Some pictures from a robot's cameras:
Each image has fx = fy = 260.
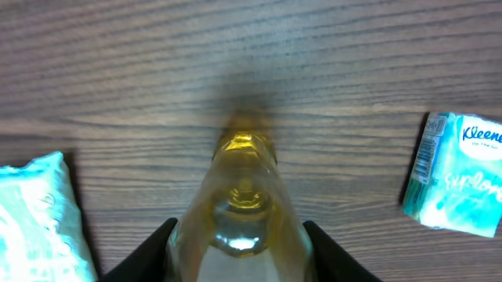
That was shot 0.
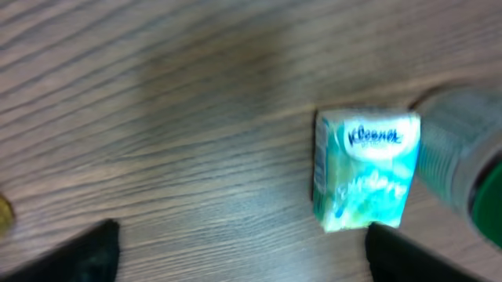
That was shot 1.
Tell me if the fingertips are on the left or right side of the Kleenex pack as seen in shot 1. left
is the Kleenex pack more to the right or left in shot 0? right
